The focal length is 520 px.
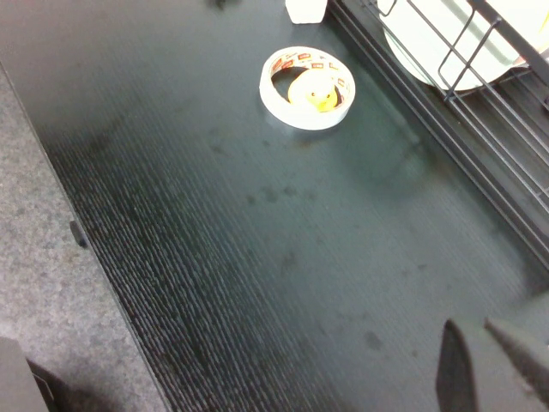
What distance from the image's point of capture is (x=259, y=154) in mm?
477

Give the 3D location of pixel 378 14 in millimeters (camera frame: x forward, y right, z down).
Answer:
(585, 118, -227)

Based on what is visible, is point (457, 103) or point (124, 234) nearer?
point (124, 234)

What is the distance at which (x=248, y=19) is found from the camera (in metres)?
0.565

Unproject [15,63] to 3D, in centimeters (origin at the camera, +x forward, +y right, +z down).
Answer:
(47.1, -23.0, -13.8)

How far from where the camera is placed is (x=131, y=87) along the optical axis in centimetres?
48.4

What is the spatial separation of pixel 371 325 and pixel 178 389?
0.157 meters

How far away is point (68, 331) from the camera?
1.130 metres

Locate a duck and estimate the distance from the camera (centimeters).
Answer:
(313,91), 50.1 centimeters

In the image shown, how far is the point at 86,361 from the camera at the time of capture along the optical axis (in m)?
1.108

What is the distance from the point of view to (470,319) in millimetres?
438

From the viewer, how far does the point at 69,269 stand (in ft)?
3.933

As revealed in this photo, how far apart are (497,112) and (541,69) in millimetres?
124

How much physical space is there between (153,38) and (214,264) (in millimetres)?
253

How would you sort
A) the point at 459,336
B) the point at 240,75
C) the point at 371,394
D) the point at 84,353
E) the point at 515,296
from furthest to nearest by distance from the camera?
the point at 84,353 > the point at 240,75 > the point at 515,296 > the point at 371,394 > the point at 459,336

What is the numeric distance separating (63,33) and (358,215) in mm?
328

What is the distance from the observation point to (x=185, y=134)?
1.544 feet

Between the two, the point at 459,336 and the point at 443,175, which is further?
the point at 443,175
